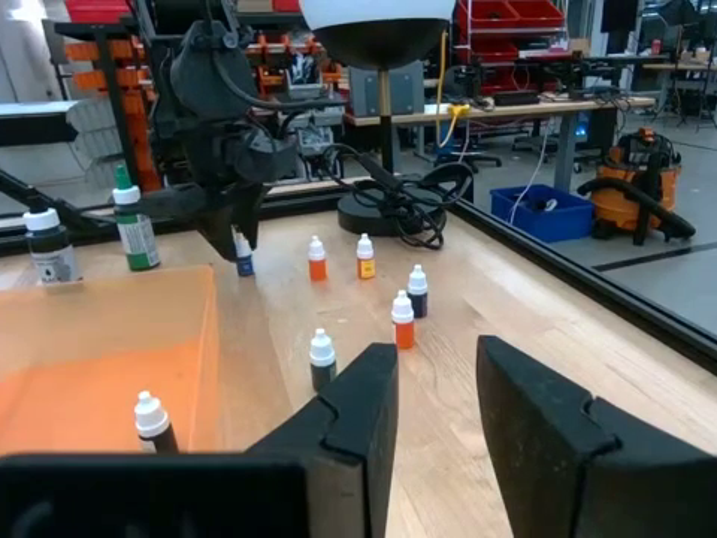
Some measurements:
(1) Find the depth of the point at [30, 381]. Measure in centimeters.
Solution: 39.0 cm
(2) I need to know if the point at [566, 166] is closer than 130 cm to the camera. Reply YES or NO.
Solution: NO
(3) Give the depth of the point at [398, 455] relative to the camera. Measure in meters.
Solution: 0.290 m
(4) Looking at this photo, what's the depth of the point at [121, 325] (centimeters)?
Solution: 42.5 cm
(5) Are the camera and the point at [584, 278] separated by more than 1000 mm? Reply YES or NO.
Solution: NO
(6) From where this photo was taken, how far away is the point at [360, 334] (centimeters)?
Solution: 42.2 cm
